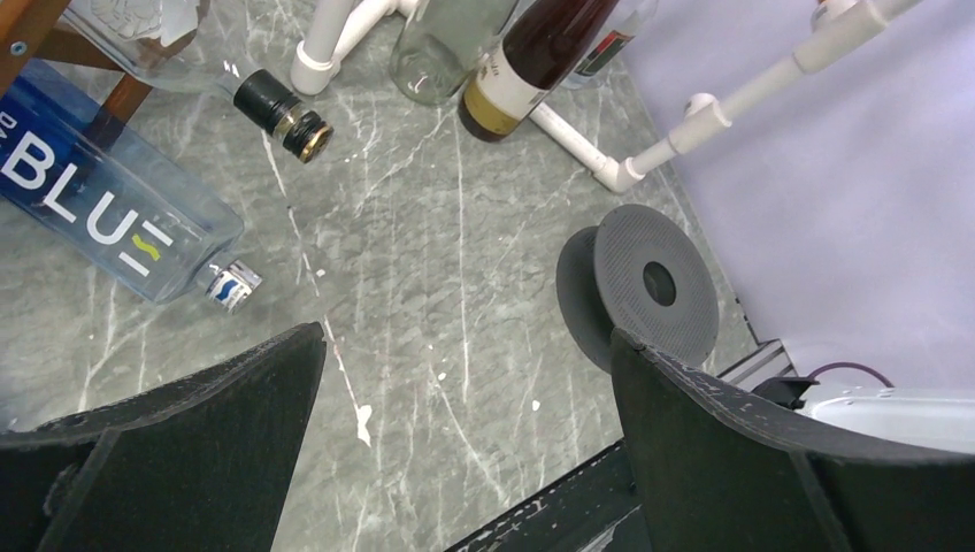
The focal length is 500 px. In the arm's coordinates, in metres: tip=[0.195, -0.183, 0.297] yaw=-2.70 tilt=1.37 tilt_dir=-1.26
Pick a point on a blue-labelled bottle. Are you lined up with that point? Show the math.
Blue-labelled bottle: at (86, 177)
Where the gripper would land if lowered vertically: (278, 441)
Error right in the image ≈ -0.144 m
Error up in the image ≈ 0.120 m
Image right, in the arm's axes = (cos(yaw), sin(yaw)) = (cos(-2.70), sin(-2.70)) = (-0.904, -0.427)
Image up, in the arm's axes = (-sin(yaw), cos(yaw)) = (0.427, -0.904)
Move = error right · image right + error up · image up = -0.144 · (-0.904, -0.427) + 0.120 · (0.427, -0.904) = (0.181, -0.047) m
New position = tip + move = (0.195, -0.183) + (0.181, -0.047) = (0.376, -0.230) m
Length of the move = √(0.181² + (-0.047)²) = 0.187 m
Lined up (within 0.02 m)? 0.187 ≥ 0.02, so no
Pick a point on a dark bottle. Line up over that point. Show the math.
Dark bottle: at (536, 56)
Where the gripper would land if lowered vertically: (278, 441)
Error right in the image ≈ 0.147 m
Error up in the image ≈ 0.354 m
Image right, in the arm's axes = (cos(yaw), sin(yaw)) = (cos(-2.70), sin(-2.70)) = (-0.904, -0.427)
Image up, in the arm's axes = (-sin(yaw), cos(yaw)) = (0.427, -0.904)
Move = error right · image right + error up · image up = 0.147 · (-0.904, -0.427) + 0.354 · (0.427, -0.904) = (0.018, -0.383) m
New position = tip + move = (0.195, -0.183) + (0.018, -0.383) = (0.213, -0.566) m
Length of the move = √(0.018² + (-0.383)²) = 0.383 m
Lined up before moving (within 0.02 m)? 0.383 ≥ 0.02, so no
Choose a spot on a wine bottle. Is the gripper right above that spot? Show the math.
Wine bottle: at (174, 40)
Where the gripper would land if lowered vertically: (278, 441)
Error right in the image ≈ -0.123 m
Error up in the image ≈ 0.205 m
Image right, in the arm's axes = (cos(yaw), sin(yaw)) = (cos(-2.70), sin(-2.70)) = (-0.904, -0.427)
Image up, in the arm's axes = (-sin(yaw), cos(yaw)) = (0.427, -0.904)
Move = error right · image right + error up · image up = -0.123 · (-0.904, -0.427) + 0.205 · (0.427, -0.904) = (0.199, -0.133) m
New position = tip + move = (0.195, -0.183) + (0.199, -0.133) = (0.394, -0.316) m
Length of the move = √(0.199² + (-0.133)²) = 0.239 m
Lined up (within 0.02 m)? 0.239 ≥ 0.02, so no
